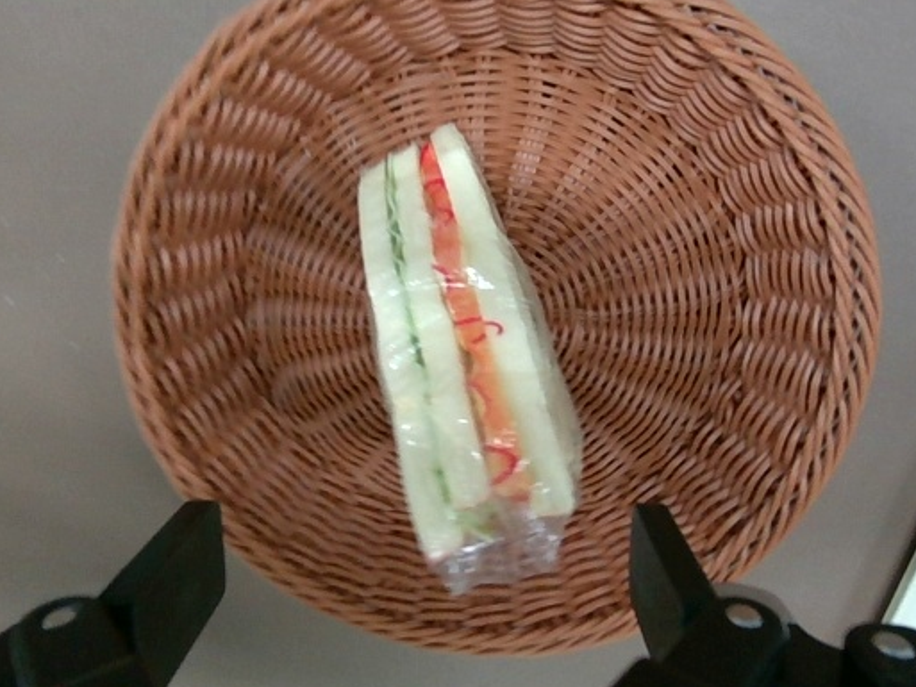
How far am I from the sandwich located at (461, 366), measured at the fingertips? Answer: 6.4 cm
